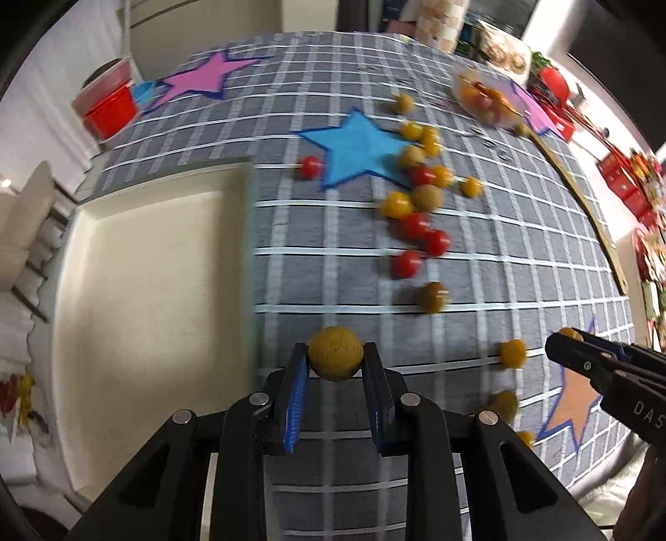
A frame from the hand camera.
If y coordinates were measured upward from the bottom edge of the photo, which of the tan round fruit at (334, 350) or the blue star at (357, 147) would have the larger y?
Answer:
the blue star
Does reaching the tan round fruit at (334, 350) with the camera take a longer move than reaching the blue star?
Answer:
no
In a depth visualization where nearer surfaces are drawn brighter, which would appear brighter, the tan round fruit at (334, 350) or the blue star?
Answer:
the tan round fruit
